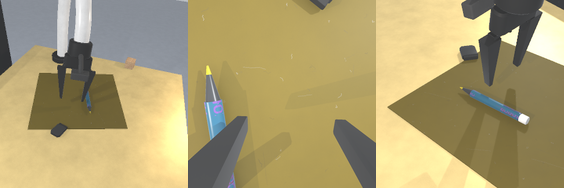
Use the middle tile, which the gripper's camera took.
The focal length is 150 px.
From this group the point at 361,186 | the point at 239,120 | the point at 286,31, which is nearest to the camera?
the point at 239,120

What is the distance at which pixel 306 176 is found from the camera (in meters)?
0.144

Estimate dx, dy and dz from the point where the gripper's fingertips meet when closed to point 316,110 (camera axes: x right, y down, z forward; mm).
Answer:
(25, -7, 27)

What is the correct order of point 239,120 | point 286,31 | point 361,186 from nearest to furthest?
point 239,120 < point 286,31 < point 361,186

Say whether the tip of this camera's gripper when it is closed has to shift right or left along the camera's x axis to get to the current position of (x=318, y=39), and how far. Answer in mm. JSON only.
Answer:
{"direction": "right", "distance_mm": 25}

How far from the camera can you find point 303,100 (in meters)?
0.136

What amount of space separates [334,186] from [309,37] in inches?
5.65

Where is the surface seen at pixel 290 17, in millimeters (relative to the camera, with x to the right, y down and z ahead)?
(7, -63, 126)

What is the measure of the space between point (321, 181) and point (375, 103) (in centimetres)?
9.1

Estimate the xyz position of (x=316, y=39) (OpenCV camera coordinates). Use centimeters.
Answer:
(3.0, -4.7, 13.1)

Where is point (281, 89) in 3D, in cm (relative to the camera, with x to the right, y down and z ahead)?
(0.0, -0.4, 13.2)

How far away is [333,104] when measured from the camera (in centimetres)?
14.0

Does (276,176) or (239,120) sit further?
(276,176)

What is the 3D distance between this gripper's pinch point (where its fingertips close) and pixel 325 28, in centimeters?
8.7

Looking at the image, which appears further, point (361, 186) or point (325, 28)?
point (361, 186)

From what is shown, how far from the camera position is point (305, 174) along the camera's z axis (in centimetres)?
14.4

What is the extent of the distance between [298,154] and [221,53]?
110 millimetres

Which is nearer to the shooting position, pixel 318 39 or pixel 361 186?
pixel 318 39

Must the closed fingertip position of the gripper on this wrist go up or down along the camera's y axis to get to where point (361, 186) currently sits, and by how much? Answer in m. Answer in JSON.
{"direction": "down", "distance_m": 0.070}

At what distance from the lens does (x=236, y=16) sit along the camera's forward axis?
121 mm

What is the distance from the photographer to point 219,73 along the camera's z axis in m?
0.124

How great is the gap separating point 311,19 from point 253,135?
11.1 cm

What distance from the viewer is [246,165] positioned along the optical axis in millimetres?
135

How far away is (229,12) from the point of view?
12.0 centimetres

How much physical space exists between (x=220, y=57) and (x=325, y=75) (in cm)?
9.0

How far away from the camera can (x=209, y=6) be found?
11.8cm

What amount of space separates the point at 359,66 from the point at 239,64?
0.351 feet
